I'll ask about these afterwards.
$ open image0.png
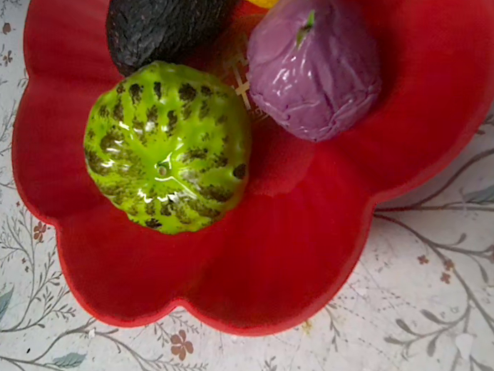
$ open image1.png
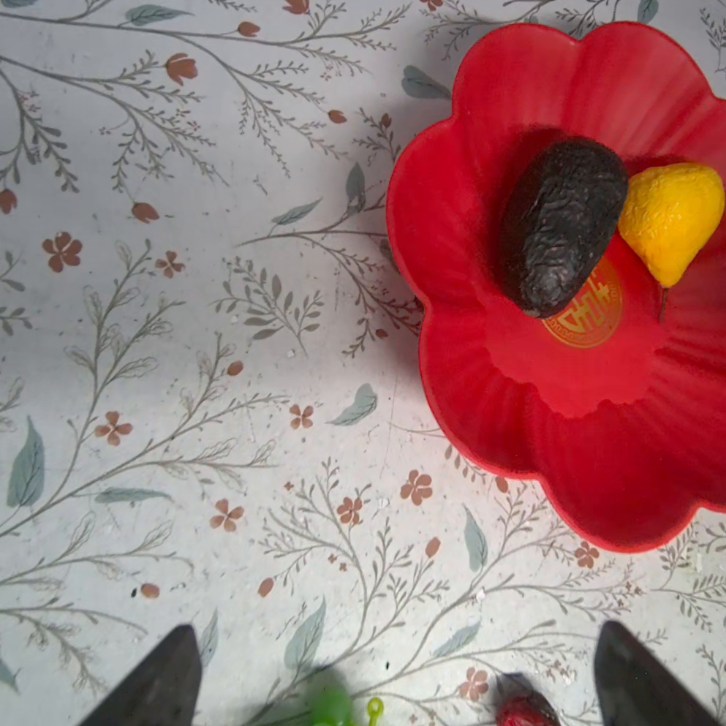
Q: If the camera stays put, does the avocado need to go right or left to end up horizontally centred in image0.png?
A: right
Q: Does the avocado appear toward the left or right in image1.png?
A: right
